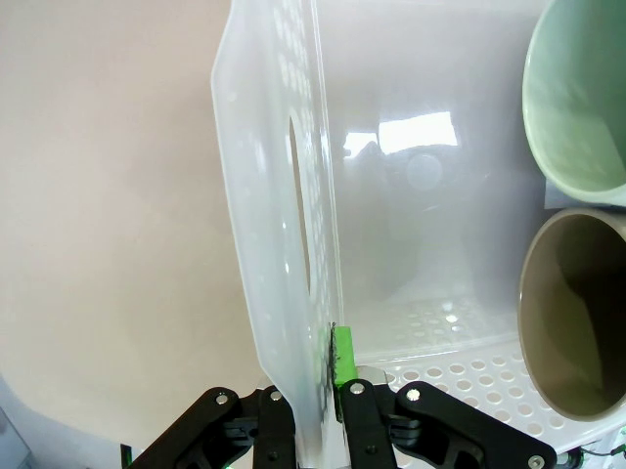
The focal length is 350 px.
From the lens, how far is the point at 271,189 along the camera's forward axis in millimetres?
75

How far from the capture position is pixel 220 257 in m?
0.19

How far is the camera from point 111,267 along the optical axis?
0.674 ft

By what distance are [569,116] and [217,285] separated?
0.720 feet

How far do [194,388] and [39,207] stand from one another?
173 millimetres

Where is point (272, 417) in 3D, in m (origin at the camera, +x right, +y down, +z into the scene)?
(-0.011, 0.048, 0.088)

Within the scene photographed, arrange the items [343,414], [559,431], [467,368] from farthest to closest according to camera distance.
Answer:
[467,368] → [559,431] → [343,414]

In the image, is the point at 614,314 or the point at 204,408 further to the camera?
the point at 614,314

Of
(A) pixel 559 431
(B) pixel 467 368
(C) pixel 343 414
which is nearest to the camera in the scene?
(C) pixel 343 414

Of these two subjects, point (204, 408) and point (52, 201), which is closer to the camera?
point (204, 408)

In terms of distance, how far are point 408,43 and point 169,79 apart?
0.393ft

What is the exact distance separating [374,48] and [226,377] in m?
0.22

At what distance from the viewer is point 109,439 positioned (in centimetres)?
29.2

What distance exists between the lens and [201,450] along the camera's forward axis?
0.267 ft

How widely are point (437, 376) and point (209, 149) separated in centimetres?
17.9

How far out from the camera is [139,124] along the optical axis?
17.0 cm

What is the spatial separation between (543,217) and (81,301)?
1.047 feet

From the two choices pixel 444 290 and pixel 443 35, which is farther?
pixel 444 290

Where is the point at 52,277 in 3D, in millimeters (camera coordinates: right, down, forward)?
(-199, 29, 220)

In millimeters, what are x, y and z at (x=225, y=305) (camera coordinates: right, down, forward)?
(-51, 39, 202)

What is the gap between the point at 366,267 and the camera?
7.69 inches

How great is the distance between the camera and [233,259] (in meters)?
0.19

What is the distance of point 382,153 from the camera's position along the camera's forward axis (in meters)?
0.17
